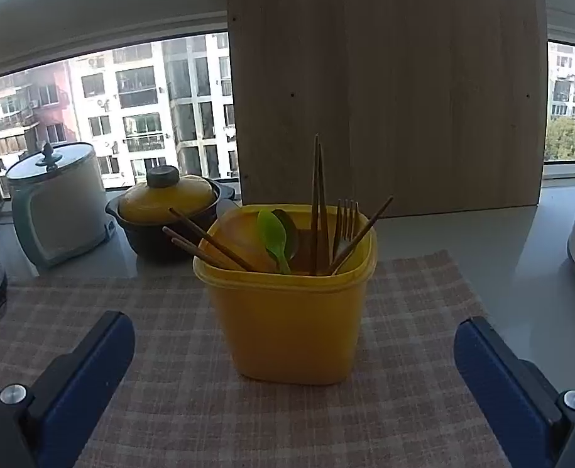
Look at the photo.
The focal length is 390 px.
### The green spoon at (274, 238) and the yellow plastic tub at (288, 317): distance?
Roughly 9.0 centimeters

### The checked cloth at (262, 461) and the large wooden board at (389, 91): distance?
Roughly 51.8 centimeters

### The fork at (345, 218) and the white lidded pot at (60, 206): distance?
Roughly 43.3 centimeters

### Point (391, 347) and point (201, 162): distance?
Roughly 50.9 centimeters

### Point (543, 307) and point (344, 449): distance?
Roughly 30.9 centimeters

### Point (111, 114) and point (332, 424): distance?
Roughly 65.4 centimeters

